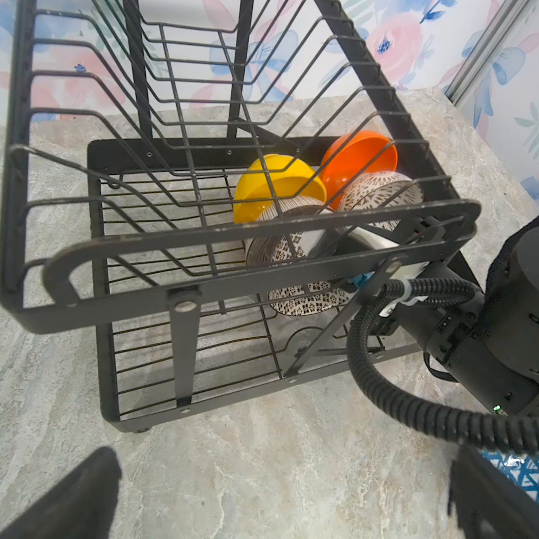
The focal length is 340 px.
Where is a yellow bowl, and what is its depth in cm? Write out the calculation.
Position in the image: (295, 173)
Endpoints: (235, 194), (314, 173)
Span in pixels = √((314 - 235)² + (194 - 173)²) = 82 px
Real span ≈ 8.8 cm
Depth = focal length · real span / span in pixels = 340 · 8.8 / 82 = 36.5 cm
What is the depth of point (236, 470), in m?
0.320
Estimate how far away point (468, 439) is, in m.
0.114
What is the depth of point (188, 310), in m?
0.163
